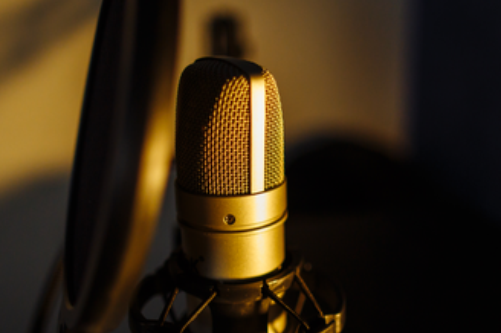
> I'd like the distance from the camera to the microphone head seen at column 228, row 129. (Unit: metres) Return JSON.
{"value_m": 0.315}
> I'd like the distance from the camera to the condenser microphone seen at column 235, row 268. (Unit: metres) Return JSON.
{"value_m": 0.334}
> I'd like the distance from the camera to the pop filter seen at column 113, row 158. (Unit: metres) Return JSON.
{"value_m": 0.264}
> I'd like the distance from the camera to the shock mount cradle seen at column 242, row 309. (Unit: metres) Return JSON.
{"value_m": 0.343}
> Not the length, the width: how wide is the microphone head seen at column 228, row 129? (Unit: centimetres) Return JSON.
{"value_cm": 4.8}
